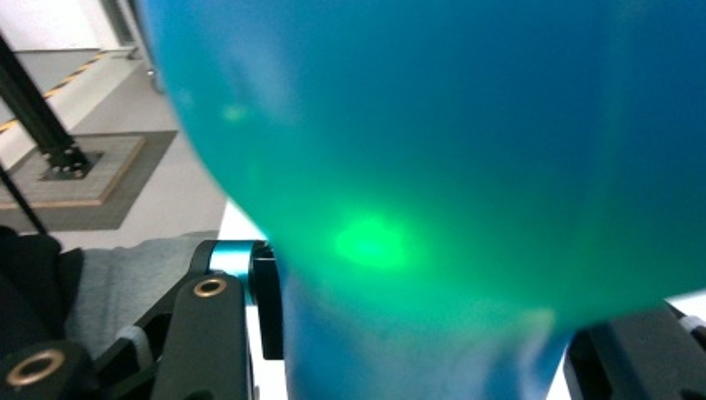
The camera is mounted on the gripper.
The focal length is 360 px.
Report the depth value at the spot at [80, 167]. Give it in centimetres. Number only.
137.4
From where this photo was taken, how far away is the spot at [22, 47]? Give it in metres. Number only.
2.345
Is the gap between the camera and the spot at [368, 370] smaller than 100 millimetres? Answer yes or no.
yes
